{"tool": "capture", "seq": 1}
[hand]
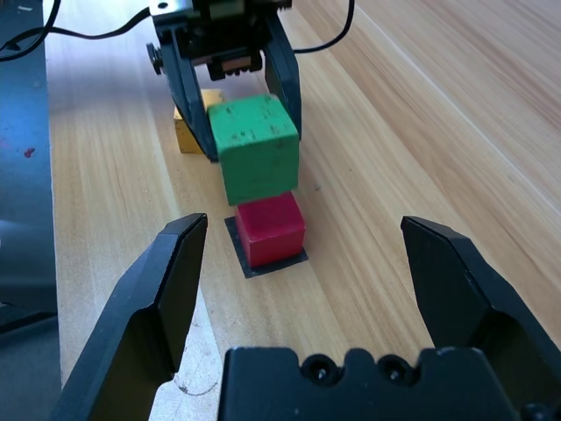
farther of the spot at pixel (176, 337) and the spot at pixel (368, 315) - The spot at pixel (368, 315).
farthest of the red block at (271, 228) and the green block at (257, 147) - The red block.
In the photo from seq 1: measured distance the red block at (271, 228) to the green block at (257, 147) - 73 mm.
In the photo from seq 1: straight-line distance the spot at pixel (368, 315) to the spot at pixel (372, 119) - 206 mm.
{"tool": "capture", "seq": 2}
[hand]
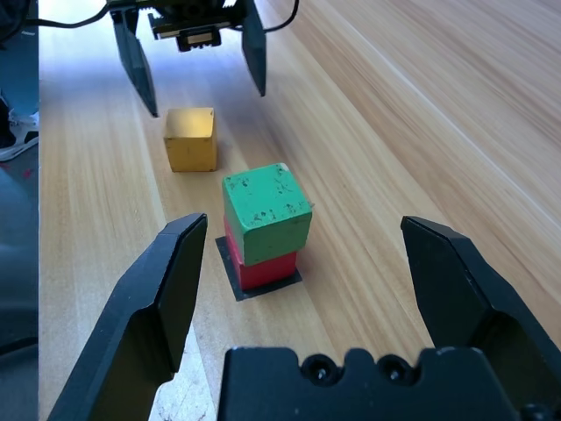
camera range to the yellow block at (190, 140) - 278 mm.
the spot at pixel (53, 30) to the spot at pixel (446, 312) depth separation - 319 mm.
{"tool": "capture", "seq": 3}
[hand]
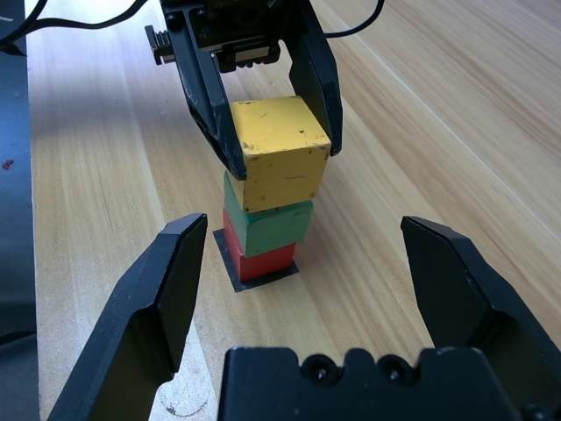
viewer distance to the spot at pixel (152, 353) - 85 mm.
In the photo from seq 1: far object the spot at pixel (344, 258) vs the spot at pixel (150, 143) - The spot at pixel (150, 143).
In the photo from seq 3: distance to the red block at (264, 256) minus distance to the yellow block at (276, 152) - 75 mm.
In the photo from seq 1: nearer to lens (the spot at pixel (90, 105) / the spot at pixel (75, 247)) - The spot at pixel (75, 247).
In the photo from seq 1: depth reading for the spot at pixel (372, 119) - 355 mm.
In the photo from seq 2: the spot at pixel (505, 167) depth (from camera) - 334 mm.
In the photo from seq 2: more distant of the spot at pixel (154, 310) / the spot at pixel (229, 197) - The spot at pixel (229, 197).
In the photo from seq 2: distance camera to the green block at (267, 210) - 191 mm.
